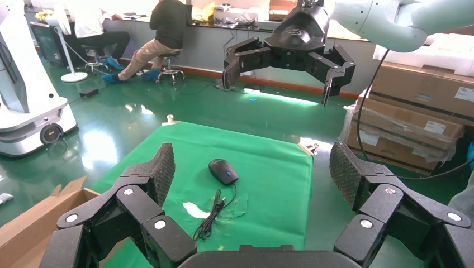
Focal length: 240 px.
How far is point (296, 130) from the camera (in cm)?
237.8
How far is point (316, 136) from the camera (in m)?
2.293
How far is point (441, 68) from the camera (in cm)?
167.5
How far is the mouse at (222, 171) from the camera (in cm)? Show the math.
Actual span ≈ 9.7 cm
Endpoints: (213, 159), (232, 184)
Apparent span = sqrt((232 - 213)^2 + (184 - 159)^2) = 31 px
Depth = focal length * actual span / apparent span = 240 * 9.7 / 31 = 75.1 cm
